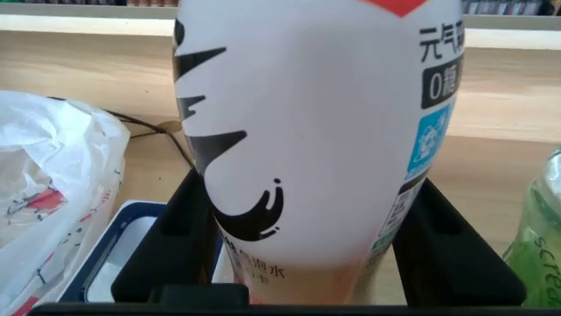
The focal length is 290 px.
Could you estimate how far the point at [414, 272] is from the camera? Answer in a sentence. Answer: In camera coordinates, the point at [414, 272] has a depth of 86 mm.
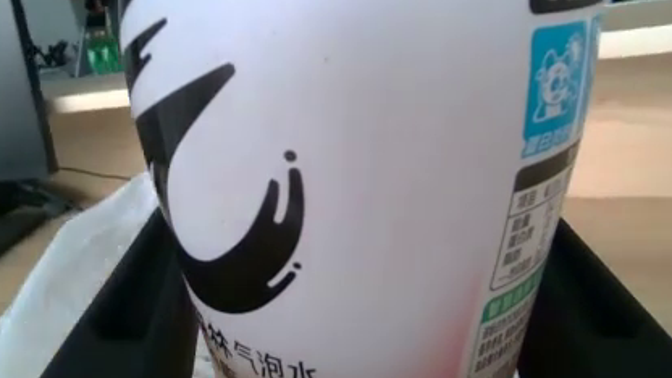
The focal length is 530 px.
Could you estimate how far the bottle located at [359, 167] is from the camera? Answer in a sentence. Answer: In camera coordinates, the bottle located at [359, 167] has a depth of 62 mm.
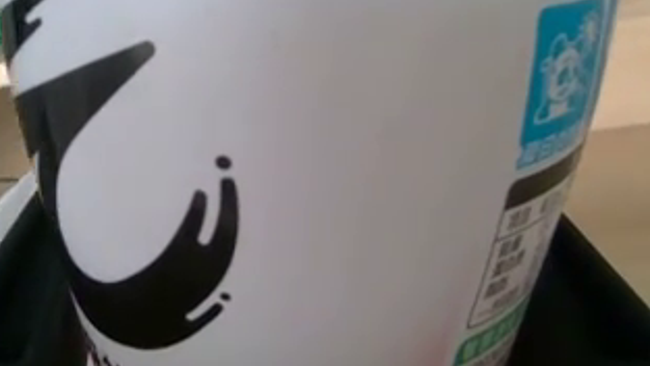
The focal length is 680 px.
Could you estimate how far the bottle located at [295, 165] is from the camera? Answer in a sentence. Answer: In camera coordinates, the bottle located at [295, 165] has a depth of 61 mm.
